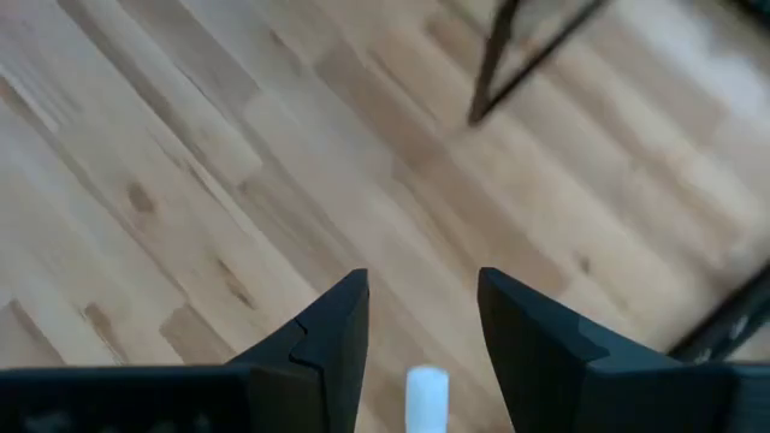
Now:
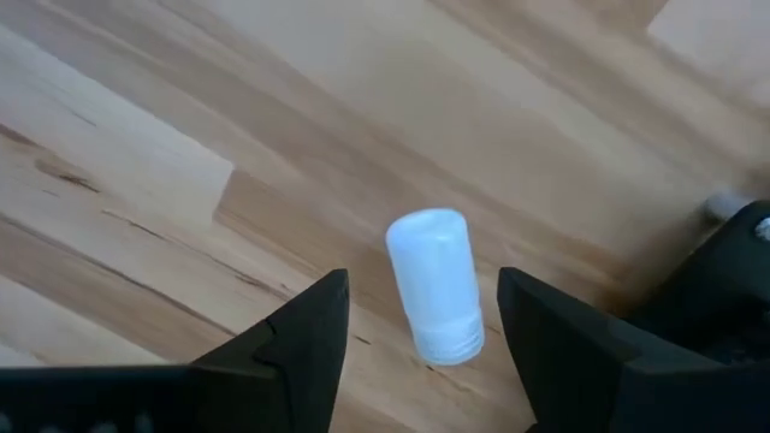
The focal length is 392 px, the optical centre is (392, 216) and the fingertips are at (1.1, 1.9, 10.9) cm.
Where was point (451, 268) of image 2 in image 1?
[437, 400]
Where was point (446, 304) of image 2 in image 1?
[430, 420]
